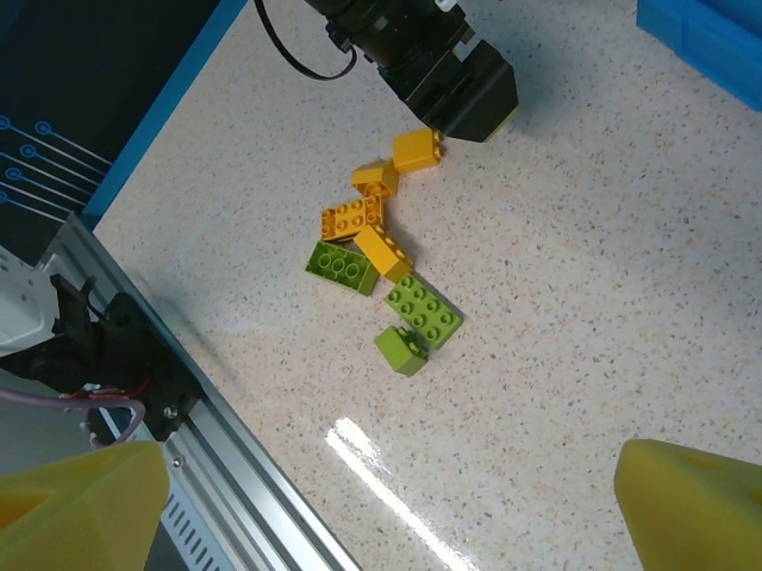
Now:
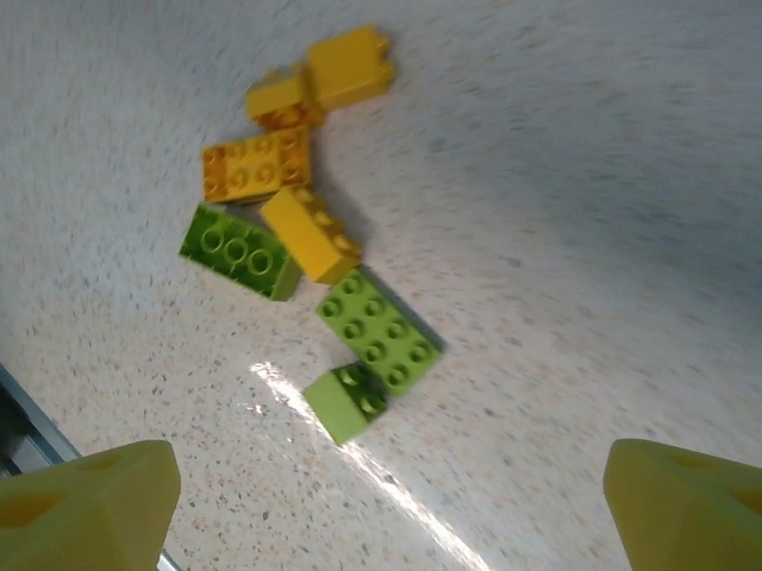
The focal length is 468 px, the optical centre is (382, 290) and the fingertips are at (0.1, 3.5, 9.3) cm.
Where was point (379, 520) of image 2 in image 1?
[422, 434]
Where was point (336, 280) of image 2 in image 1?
[397, 279]
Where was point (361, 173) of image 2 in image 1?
[414, 219]
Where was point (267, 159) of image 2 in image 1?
[358, 213]
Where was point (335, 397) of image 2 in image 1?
[393, 341]
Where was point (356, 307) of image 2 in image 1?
[409, 294]
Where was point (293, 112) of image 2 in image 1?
[377, 186]
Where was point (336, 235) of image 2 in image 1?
[397, 249]
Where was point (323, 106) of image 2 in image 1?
[392, 183]
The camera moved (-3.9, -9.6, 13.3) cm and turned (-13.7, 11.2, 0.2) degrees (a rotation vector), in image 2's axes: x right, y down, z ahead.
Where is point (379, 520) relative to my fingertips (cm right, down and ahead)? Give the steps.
In image 1: (422, 434)
Lens distortion: small
Corrected for the turn = (422, 434) rotated by (13.7, -11.2, -0.2) degrees = (330, 318)
Parallax in y = 318 - 520 = -202 px
Pixels from centre = 318 - 290 = 28 px
Depth = (focal length × move down - pixels from centre × move ahead) / parallax = (468 × (-9.6) - 28 × 13.3) / (-202) = (-4492.8 - 372.4) / (-202) = -4865.2 / (-202) = 24.1 cm
Right of the camera ≈ -0.2 cm
Down from the camera ≈ 12.0 cm
Offset = (right, down, depth) - fingertips = (-0.2, 12.0, 24.1) - (0.1, 3.5, 9.3) = (-0.3, 8.5, 14.8) cm
Would closing now pinch that exact spot? no
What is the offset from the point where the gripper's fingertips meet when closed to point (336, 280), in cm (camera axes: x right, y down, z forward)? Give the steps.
In image 1: (397, 279)
Lens distortion: small
Corrected for the turn = (397, 279) rotated by (13.7, -11.2, -0.2) degrees = (303, 163)
Parallax in y = 163 - 280 = -117 px
Pixels from centre = 163 - 290 = -127 px
Depth = (focal length × move down - pixels from centre × move ahead) / parallax = (468 × (-9.6) - (-127) × 13.3) / (-117) = (-4492.8 - (-1689.1)) / (-117) = -2803.7 / (-117) = 24.0 cm
Right of the camera = (x - centre x) × depth / focal length = (336 - 382) × 24.0 / 468 = -2.4 cm
Down from the camera = (y - centre y) × depth / focal length = (280 - 290) × 24.0 / 468 = -0.5 cm
Offset = (right, down, depth) - fingertips = (-2.4, -0.5, 24.0) - (0.1, 3.5, 9.3) = (-2.5, -4.0, 14.7) cm
Would closing now pinch that exact spot? no
